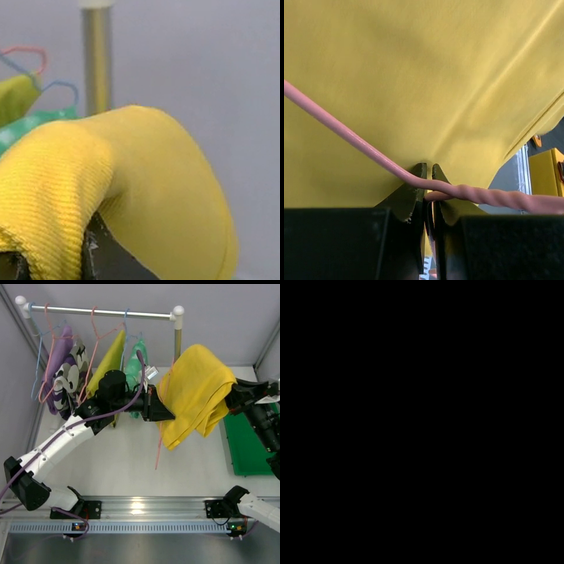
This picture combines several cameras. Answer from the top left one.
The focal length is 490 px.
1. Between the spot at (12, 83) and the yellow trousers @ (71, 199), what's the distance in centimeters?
52.7cm
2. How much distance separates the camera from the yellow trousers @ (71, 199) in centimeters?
11.0cm
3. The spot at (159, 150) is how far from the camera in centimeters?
17.4cm
